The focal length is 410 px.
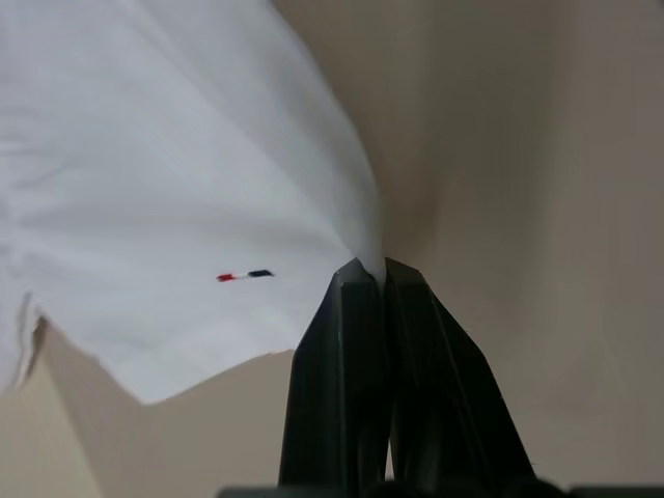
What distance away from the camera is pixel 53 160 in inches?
7.88

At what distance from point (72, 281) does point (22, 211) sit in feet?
0.15

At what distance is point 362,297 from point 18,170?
8.65 inches

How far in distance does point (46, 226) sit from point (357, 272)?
0.20 m

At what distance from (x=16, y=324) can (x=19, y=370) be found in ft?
0.15

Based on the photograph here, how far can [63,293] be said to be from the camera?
0.714ft

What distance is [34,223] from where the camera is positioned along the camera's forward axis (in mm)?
213

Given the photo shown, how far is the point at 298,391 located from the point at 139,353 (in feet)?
0.56

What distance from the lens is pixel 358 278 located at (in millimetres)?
79

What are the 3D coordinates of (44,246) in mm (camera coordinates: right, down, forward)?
(-149, -2, 213)

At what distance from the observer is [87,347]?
0.23 metres

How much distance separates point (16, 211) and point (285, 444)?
229 mm

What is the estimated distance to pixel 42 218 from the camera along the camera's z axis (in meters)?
0.21

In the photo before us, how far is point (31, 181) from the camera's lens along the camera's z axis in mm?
209

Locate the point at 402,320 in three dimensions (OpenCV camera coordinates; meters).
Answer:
(0.013, 0.012, 0.070)

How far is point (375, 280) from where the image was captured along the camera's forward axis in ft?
0.27

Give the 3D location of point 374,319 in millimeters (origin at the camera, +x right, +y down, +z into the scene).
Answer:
(8, 12, 70)

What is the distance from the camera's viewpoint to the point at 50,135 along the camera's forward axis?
197 millimetres
